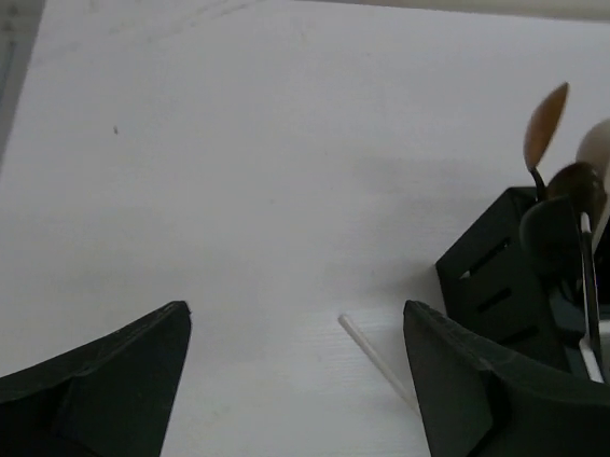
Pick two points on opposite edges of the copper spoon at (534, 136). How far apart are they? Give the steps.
Real size ≈ 1.4 cm
Edge pixels: (525, 135), (551, 140)
Size in pixels = √((551 - 525)² + (140 - 135)²) = 26 px
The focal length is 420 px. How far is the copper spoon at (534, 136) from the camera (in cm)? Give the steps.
Depth = focal length · real size / size in pixels = 420 · 1.4 / 26 = 22.6 cm
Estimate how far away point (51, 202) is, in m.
0.375
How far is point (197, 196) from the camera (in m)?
0.394
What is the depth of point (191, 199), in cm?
39.2
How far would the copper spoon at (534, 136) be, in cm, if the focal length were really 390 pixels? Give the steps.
Depth = focal length · real size / size in pixels = 390 · 1.4 / 26 = 21.0 cm
